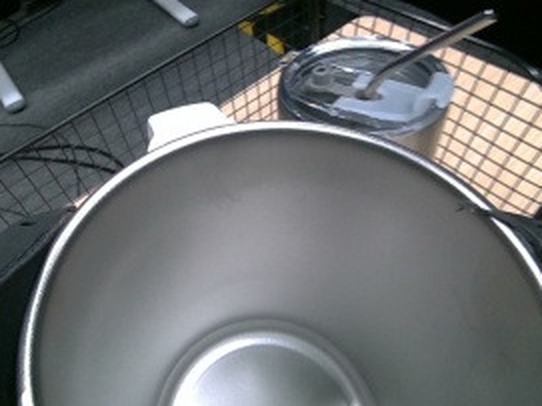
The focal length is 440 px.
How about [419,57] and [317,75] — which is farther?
[317,75]

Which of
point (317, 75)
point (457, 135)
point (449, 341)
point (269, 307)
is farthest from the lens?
point (457, 135)

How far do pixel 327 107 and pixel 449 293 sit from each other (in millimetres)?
146

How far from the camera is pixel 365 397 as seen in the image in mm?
103

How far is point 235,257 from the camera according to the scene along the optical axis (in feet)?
0.33

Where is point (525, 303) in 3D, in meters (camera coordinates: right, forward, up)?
(0.042, 0.074, -0.017)

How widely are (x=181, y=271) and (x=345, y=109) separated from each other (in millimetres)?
146

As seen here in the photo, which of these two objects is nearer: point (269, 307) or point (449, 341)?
point (449, 341)

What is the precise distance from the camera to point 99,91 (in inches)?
58.91

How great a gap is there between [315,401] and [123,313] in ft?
0.16

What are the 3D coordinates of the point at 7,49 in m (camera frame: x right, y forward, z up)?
(-1.073, 1.686, 0.626)

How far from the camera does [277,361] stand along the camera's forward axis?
0.358ft

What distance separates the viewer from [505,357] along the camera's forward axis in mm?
77

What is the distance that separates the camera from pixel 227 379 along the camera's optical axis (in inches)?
4.16

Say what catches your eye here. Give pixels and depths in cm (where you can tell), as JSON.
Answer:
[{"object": "clear lid", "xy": [367, 81]}, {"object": "shiny steel cup", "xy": [297, 297], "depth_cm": 10.8}, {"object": "metal straw", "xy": [427, 51], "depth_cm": 19.4}]

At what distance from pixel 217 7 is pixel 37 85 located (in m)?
0.79

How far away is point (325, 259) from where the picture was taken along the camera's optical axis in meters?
0.10

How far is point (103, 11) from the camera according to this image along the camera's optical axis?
1827 mm
